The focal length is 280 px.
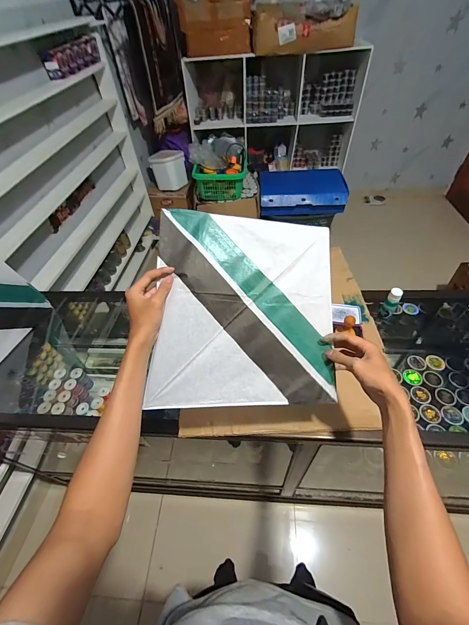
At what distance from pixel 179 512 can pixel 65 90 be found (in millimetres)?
2048

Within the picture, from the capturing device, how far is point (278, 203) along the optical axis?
2.137 m

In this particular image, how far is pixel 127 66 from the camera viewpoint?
178.4 cm

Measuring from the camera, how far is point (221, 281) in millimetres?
516

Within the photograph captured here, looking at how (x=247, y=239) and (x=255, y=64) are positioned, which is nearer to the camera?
(x=247, y=239)

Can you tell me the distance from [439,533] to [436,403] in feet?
2.063

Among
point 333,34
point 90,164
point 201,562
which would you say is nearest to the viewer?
point 201,562

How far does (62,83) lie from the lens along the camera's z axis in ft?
4.297

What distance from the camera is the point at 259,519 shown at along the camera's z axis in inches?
48.84

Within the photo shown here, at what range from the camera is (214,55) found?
205.4 cm

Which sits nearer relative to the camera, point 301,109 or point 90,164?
point 90,164

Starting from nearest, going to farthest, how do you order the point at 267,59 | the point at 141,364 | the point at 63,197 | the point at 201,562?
1. the point at 141,364
2. the point at 201,562
3. the point at 63,197
4. the point at 267,59

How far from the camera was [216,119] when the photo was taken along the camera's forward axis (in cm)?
241.2

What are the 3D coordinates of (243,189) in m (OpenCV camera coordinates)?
(0.067, -0.938, 2.143)

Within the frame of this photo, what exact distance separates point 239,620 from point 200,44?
283.6 cm

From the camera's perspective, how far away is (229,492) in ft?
3.698

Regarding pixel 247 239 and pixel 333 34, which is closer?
pixel 247 239

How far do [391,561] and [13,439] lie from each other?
1.298 meters

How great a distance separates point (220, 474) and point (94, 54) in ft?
6.931

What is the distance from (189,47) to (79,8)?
86.2 centimetres

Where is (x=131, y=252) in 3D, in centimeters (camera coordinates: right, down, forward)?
(-72.1, -42.1, 197.3)

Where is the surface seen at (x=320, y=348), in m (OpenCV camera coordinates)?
(0.159, 0.066, 0.519)

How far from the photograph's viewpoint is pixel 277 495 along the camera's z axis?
3.761ft
